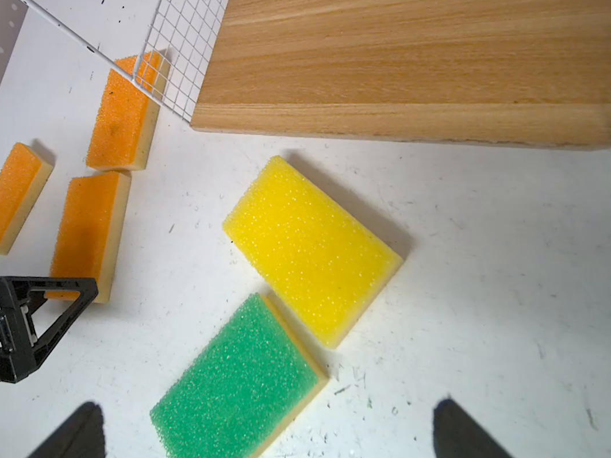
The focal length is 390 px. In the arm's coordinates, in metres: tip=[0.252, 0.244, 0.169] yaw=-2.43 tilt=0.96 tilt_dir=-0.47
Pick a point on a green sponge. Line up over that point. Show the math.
Green sponge: pixel (234, 400)
Where the gripper would land: (396, 387)
Offset right in the picture ≈ -0.100 m
Offset up in the picture ≈ -0.007 m
Picture right, in the arm's axes = (cos(yaw), sin(yaw)) = (cos(-2.43), sin(-2.43)) = (-0.757, -0.653)
Picture up, in the arm's axes = (-sin(yaw), cos(yaw)) = (0.653, -0.757)
Move = offset right × picture right + offset up × picture up = -0.100 × (-0.757, -0.653) + (-0.007) × (0.653, -0.757) = (0.071, 0.071) m
Goal = tip + move = (0.252, 0.244) + (0.071, 0.071) = (0.323, 0.315) m
Length of the move = √(0.071² + 0.071²) = 0.100 m
Lined up to begin with (within 0.02 m)? 0.100 ≥ 0.02, so no
